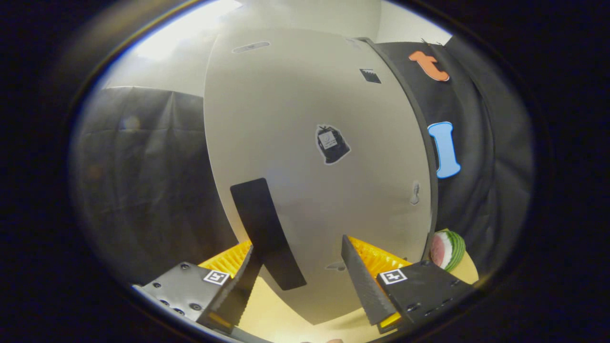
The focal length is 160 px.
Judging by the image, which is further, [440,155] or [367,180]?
[440,155]

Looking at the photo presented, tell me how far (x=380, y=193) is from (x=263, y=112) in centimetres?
16.6

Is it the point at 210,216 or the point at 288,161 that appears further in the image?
the point at 210,216

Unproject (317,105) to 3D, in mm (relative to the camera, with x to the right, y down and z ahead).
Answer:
(9, -90, 152)

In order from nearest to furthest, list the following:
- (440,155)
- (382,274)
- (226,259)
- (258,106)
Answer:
(382,274) < (226,259) < (258,106) < (440,155)

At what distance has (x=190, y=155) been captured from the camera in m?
0.51

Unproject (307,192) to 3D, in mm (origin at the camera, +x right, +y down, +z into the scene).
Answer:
(-1, 17, 150)

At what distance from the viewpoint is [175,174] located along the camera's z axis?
1.487 feet

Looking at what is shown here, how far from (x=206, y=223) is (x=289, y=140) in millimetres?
639

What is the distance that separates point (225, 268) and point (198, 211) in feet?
2.00

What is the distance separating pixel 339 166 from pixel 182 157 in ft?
2.10

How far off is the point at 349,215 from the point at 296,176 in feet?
0.25

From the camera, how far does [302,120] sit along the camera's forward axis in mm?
148

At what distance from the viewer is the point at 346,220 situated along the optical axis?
162 millimetres

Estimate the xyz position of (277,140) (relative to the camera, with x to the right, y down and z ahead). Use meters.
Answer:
(-0.030, -0.040, 0.141)

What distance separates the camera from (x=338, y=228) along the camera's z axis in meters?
0.16

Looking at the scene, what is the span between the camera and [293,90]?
5.69 inches

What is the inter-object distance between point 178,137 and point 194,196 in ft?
0.96

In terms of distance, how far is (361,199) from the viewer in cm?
16.7

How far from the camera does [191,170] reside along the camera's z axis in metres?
0.51

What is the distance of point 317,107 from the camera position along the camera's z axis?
0.499 ft

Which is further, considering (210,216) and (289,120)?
(210,216)

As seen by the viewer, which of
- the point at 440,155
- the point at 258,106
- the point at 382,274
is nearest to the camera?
the point at 382,274
